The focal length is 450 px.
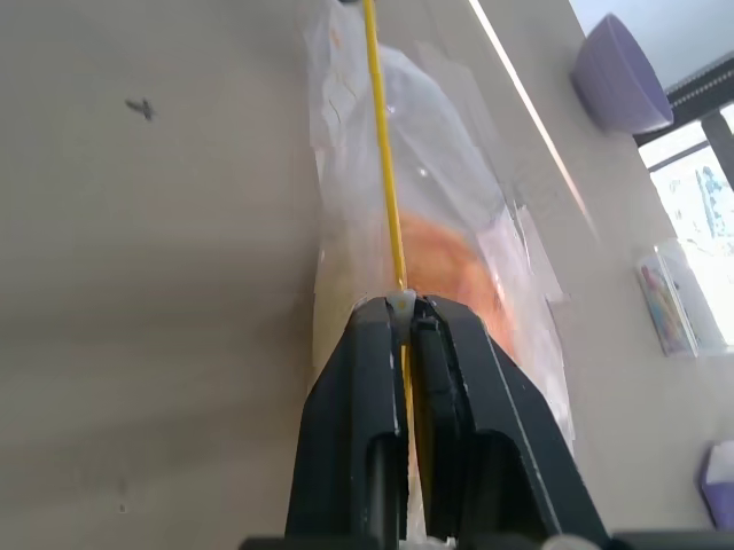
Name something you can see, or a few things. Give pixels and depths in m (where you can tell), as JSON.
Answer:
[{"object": "snack", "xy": [453, 269], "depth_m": 0.149}, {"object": "strip", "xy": [384, 162]}]

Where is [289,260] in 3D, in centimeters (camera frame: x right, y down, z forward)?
(-2.7, -0.5, 16.9)

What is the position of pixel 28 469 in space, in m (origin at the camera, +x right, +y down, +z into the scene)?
(-0.076, 0.044, 0.100)

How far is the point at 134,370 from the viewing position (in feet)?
0.400

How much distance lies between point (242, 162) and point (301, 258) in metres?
0.043

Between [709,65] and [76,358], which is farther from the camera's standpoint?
[709,65]

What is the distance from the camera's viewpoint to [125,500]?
4.34 inches

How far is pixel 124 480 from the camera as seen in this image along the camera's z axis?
11.1 cm

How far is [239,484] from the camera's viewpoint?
0.128 meters

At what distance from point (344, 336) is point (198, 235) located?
9.2 centimetres

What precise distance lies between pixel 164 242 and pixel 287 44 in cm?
12.3

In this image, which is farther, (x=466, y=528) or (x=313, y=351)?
(x=313, y=351)

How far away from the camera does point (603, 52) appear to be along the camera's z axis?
1.479 feet

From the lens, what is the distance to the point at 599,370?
29.8 centimetres

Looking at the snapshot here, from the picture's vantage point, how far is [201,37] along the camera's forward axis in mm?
179

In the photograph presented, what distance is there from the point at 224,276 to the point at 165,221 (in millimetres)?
25

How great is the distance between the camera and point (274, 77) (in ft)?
0.647

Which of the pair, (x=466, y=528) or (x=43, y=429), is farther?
(x=43, y=429)
